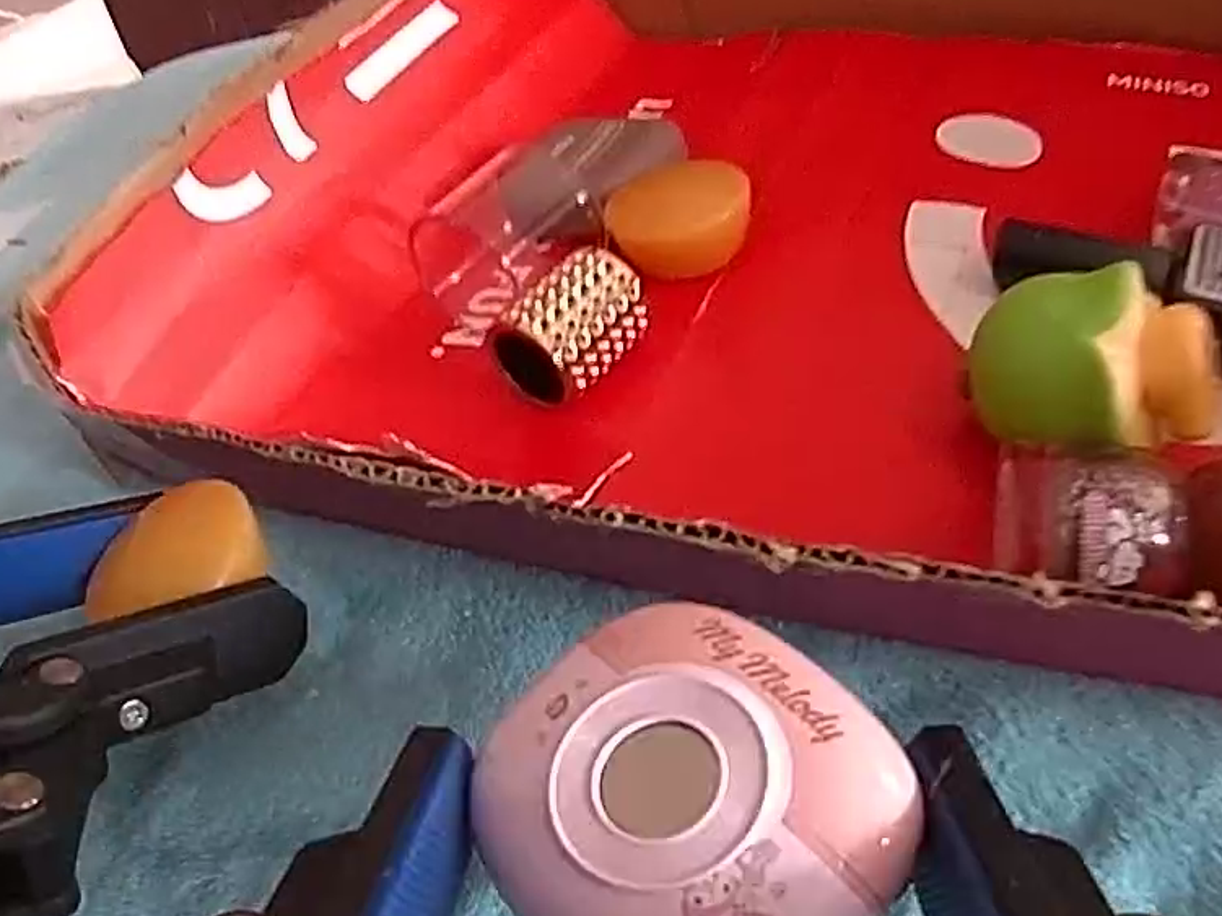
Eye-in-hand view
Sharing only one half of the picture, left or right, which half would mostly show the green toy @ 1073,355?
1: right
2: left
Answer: 1
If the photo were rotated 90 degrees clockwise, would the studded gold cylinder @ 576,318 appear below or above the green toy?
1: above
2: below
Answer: 1
